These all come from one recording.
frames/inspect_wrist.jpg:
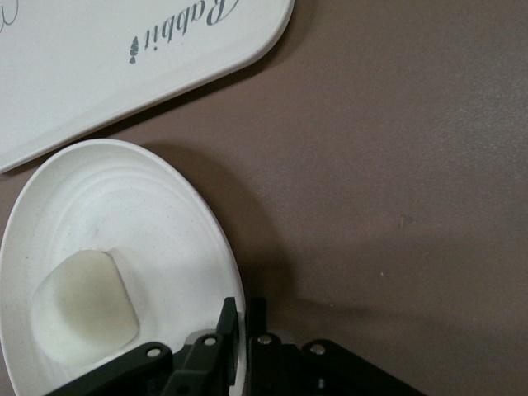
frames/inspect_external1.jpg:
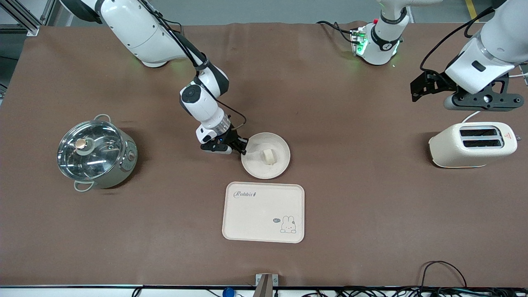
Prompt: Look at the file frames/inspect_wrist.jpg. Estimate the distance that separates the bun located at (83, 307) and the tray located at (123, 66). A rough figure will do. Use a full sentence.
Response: Measured point to point, the bun located at (83, 307) and the tray located at (123, 66) are 146 mm apart.

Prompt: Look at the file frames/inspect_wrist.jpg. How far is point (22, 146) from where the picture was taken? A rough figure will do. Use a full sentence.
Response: Measured from the camera, point (22, 146) is 241 mm away.

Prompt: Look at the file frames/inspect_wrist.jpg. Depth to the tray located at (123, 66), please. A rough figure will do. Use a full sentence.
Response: The depth of the tray located at (123, 66) is 202 mm.

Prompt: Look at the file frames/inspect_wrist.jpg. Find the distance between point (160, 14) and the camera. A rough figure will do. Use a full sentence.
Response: The z-distance from the camera to point (160, 14) is 190 mm.

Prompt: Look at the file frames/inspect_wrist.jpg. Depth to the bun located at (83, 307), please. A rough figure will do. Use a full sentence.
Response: The depth of the bun located at (83, 307) is 168 mm.

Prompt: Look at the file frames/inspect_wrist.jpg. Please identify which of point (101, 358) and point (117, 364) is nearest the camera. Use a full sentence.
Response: Depth-wise, of point (101, 358) and point (117, 364), the nearer is point (117, 364).

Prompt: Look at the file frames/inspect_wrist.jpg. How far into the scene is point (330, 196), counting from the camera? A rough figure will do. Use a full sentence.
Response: The z-distance from the camera to point (330, 196) is 150 mm.

